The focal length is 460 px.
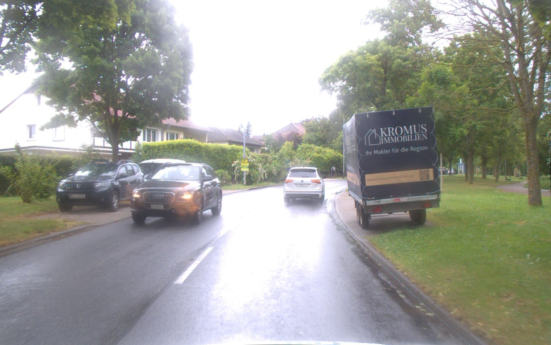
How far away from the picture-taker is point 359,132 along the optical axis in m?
10.9

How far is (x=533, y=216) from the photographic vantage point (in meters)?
11.2

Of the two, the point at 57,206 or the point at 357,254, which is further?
the point at 57,206

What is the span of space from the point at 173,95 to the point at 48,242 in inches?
490

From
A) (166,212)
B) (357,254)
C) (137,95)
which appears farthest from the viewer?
(137,95)

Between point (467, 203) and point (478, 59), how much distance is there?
463 centimetres

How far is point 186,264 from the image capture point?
7.42 metres

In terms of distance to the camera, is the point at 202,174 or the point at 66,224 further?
the point at 202,174

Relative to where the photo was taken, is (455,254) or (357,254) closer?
(455,254)

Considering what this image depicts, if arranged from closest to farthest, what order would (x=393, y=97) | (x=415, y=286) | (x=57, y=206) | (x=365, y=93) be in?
(x=415, y=286), (x=57, y=206), (x=365, y=93), (x=393, y=97)

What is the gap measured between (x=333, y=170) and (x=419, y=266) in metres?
58.8

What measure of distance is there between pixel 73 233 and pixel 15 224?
1692mm

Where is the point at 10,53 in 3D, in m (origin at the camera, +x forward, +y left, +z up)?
(15.21, 8.84, 3.61)

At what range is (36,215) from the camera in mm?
13883

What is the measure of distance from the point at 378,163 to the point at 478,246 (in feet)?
11.3

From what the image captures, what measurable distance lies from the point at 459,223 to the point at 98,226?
29.7 ft

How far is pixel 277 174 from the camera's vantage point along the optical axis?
41.9m

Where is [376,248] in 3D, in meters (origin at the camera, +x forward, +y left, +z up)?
(9.02, -1.88, -1.46)

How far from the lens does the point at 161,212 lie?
12.9 m

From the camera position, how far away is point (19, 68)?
1464cm

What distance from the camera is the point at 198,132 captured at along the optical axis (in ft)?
186

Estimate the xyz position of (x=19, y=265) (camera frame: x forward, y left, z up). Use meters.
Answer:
(7.26, 4.09, -1.43)

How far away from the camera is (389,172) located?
1091cm
